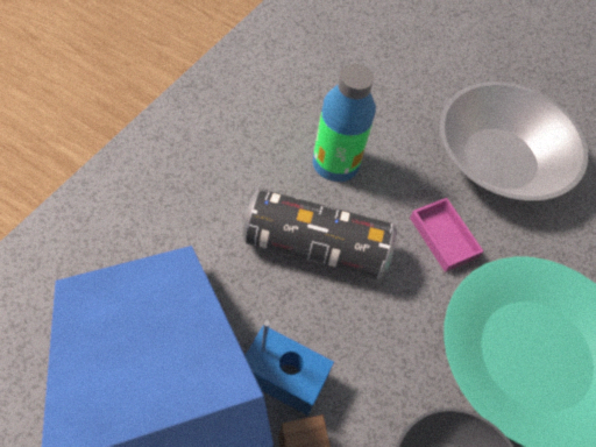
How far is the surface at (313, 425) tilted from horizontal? about 0 degrees
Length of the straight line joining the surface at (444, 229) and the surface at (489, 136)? about 13.6 centimetres
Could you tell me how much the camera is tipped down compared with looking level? about 59 degrees
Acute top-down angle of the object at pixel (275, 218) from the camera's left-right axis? about 14 degrees
